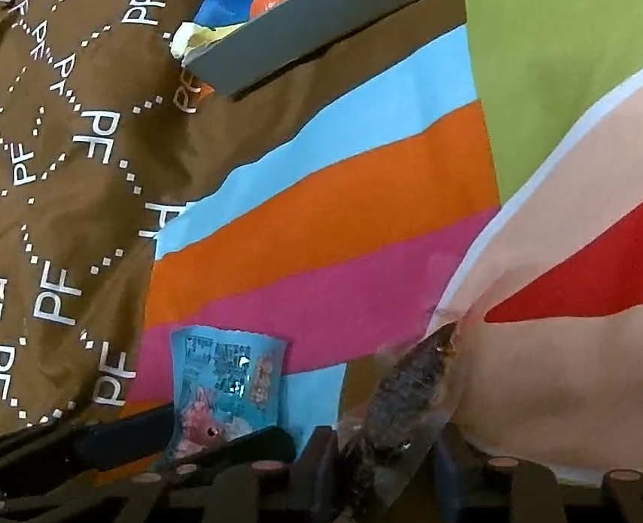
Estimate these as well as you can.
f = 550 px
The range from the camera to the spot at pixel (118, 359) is 28 cm.
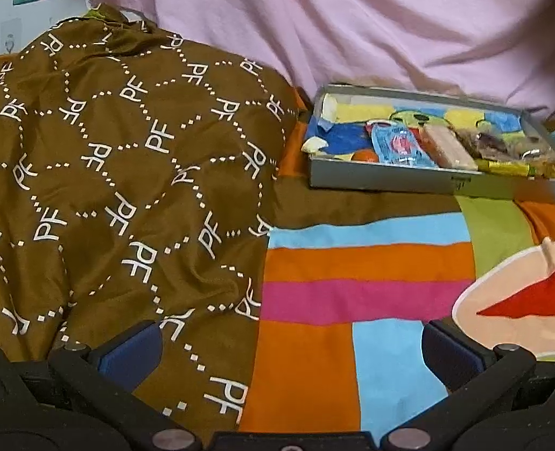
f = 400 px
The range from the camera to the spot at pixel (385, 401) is 24 cm.
